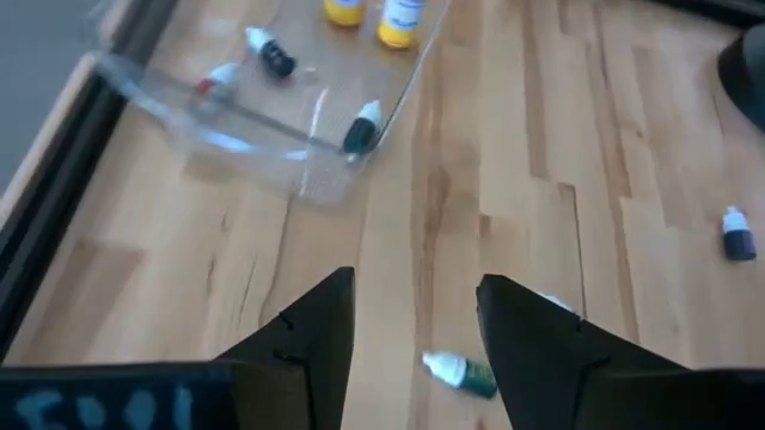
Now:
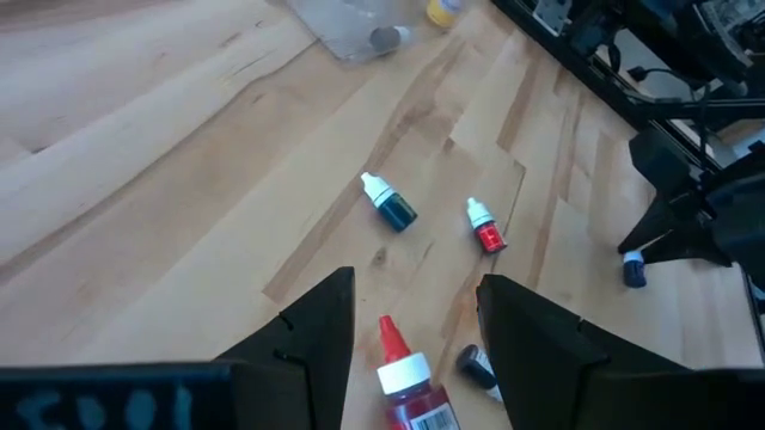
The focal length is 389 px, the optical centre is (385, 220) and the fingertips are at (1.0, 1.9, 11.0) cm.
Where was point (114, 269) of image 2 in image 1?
out of view
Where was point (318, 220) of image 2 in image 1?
out of view
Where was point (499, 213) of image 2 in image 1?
[568, 273]
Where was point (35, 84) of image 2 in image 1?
out of view
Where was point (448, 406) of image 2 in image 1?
out of view
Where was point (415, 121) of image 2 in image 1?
[438, 224]
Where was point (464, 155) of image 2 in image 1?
[504, 225]
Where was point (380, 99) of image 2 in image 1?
[391, 219]
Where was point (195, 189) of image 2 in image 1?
out of view
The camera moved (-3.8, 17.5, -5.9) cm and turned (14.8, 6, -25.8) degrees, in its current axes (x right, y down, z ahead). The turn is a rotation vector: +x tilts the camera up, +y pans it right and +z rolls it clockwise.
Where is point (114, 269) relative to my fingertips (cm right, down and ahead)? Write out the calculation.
In image 1: out of view, so can't triangulate
Estimated depth ≈ 17.8 cm
Right of the camera ≈ -12.6 cm
Down from the camera ≈ 2.3 cm
From the fingertips = (right, down, depth) - fingertips = (-12.6, 2.3, 17.8) - (1.0, 1.9, 11.0) = (-13.6, 0.4, 6.8) cm
Between the fingers? no
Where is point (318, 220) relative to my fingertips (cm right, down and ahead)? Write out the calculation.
In image 1: out of view, so can't triangulate
Estimated depth ≈ 24.6 cm
Right of the camera = (x - centre x) × depth / focal length = (318 - 385) × 24.6 / 389 = -4.2 cm
Down from the camera = (y - centre y) × depth / focal length = (220 - 220) × 24.6 / 389 = 0.0 cm
From the fingertips = (right, down, depth) - fingertips = (-4.2, 0.0, 24.6) - (1.0, 1.9, 11.0) = (-5.2, -1.9, 13.6) cm
Between the fingers? no
